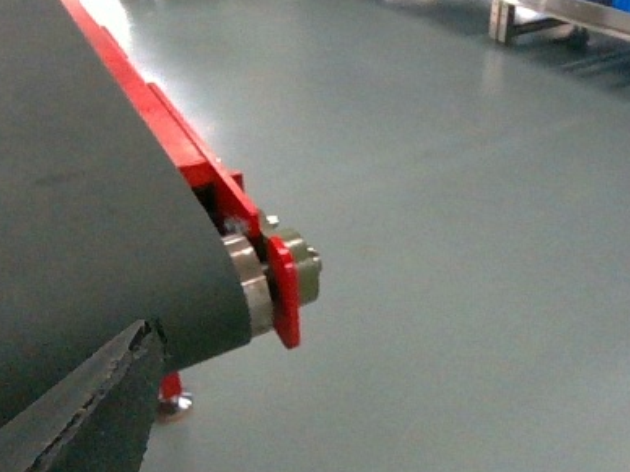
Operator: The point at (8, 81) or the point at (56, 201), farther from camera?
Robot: The point at (8, 81).
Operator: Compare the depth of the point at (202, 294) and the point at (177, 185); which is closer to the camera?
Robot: The point at (202, 294), by the look of it.
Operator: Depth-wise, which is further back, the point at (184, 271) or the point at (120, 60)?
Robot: The point at (120, 60) is the more distant one.
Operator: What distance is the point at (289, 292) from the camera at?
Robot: Estimated at 50.0cm.
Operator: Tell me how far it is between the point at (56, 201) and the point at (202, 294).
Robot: roughly 17.0cm
